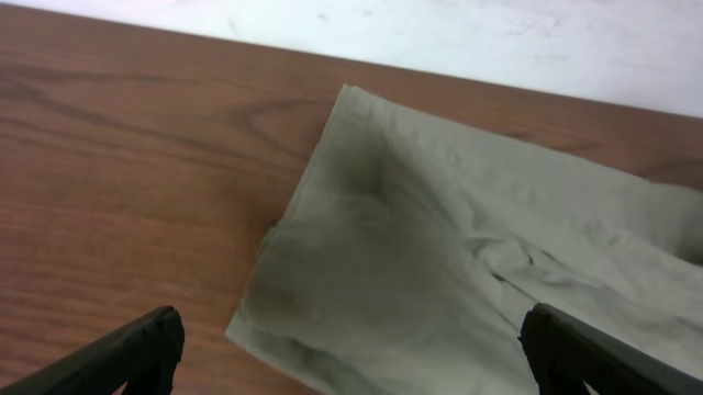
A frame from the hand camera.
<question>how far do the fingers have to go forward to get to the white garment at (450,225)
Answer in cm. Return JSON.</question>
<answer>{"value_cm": 19.5}</answer>
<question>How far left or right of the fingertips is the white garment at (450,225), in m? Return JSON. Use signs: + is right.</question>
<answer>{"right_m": 0.083}</answer>
